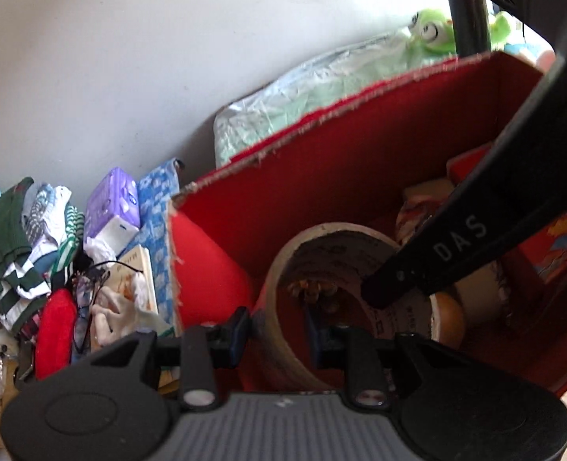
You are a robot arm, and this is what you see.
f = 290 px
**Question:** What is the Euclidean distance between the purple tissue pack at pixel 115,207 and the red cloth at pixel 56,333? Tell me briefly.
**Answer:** Estimated: 9.1 inches.

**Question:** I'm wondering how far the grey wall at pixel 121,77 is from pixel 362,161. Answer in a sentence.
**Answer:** They're about 20.6 inches apart.

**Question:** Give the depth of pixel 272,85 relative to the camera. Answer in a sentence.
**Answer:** It's about 20.3 inches away.

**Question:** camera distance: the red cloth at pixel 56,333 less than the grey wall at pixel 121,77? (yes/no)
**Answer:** yes

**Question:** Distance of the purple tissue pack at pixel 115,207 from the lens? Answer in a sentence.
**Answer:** I'd say 16.3 inches.

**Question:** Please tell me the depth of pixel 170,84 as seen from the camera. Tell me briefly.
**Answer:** About 20.0 inches from the camera.

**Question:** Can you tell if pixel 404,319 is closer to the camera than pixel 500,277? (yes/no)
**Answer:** yes

